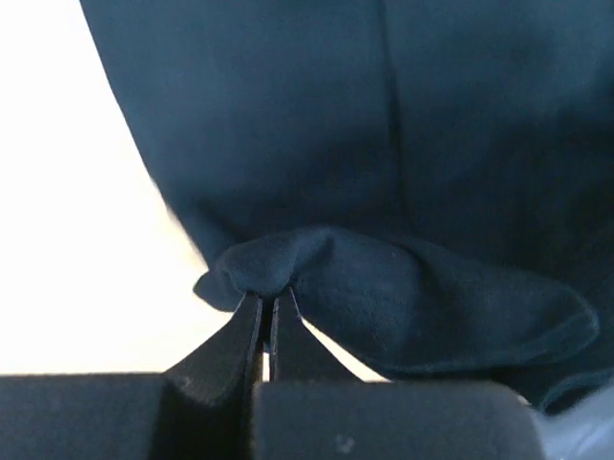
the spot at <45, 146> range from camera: 19 cm
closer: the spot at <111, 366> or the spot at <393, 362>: The spot at <393, 362>
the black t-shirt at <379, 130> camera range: 21 cm
